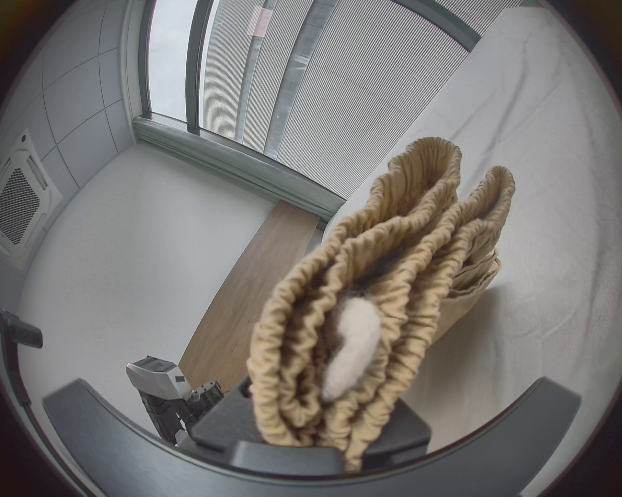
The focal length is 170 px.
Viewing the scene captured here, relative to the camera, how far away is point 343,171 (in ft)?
3.81

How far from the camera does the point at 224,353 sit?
2.605 feet

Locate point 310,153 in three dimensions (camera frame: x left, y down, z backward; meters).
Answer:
(0.001, -0.712, -1.149)

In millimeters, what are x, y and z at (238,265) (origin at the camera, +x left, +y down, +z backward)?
(482, 109, -1068)

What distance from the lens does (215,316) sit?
877mm

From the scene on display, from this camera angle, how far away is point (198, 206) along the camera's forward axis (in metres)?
1.21

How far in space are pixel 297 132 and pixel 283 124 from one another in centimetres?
12.0

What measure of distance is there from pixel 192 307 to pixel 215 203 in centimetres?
84.7

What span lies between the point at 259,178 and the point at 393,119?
1047 millimetres

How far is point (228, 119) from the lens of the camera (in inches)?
43.25

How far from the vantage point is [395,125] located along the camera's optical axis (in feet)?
2.56

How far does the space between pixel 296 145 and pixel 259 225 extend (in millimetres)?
687

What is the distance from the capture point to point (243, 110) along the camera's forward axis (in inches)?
39.57

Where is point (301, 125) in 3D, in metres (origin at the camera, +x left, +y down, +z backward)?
(0.065, -0.856, -0.996)

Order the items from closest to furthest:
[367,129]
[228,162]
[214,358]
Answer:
[214,358], [367,129], [228,162]

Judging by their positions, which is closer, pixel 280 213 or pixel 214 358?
pixel 214 358

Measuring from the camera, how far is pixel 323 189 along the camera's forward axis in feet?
4.12

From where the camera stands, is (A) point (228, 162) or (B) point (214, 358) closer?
(B) point (214, 358)

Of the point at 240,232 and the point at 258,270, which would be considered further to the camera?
the point at 240,232

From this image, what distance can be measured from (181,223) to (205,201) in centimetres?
28.1

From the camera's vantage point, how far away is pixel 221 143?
1.21 meters

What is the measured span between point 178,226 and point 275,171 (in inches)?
34.15

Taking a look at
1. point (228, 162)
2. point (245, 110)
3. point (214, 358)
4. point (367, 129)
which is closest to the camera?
point (214, 358)
